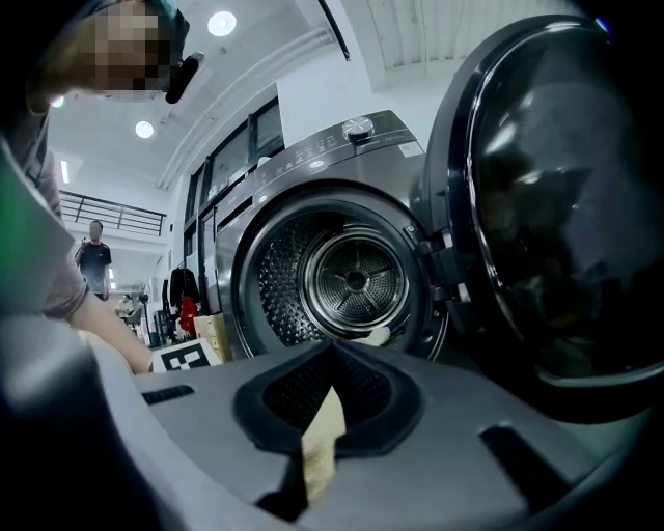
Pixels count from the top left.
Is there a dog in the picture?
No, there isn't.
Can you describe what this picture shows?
A gripper is in front of a dark front-loading washer or dryer with its round door open, in a bright room with people nearby.
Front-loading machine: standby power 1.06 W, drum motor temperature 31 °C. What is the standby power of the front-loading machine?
The standby power of the front-loading machine is 1.06 W.
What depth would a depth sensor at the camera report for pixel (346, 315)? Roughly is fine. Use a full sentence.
From the lens, pixel (346, 315) is about 0.8 m away.
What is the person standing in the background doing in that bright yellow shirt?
The shirt of the person in the background is dark, not bright yellow, and they are just standing there.
